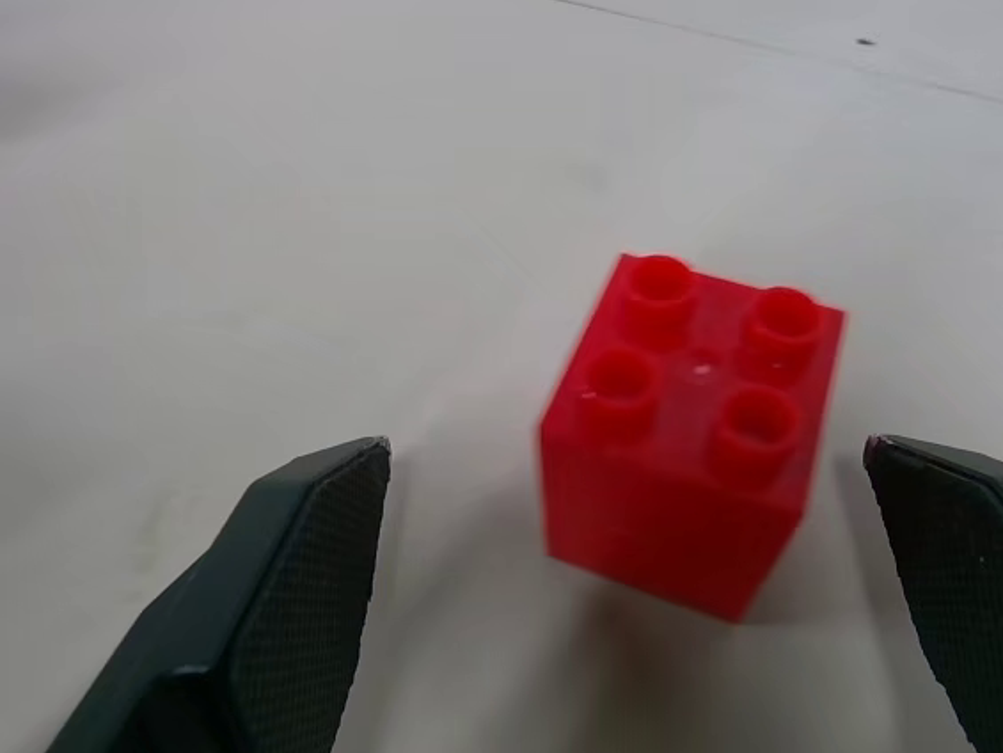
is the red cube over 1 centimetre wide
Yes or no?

yes

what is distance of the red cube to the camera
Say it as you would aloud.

eight centimetres

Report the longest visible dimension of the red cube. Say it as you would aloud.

four centimetres

